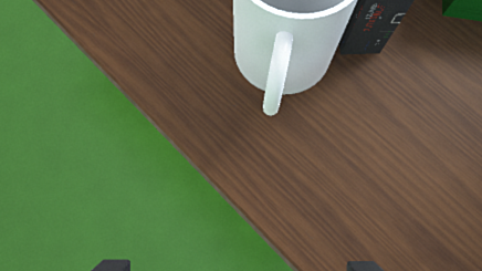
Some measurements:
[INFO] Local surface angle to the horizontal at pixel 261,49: 90 deg
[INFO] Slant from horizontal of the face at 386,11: 90 deg
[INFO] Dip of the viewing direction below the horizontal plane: 71 deg
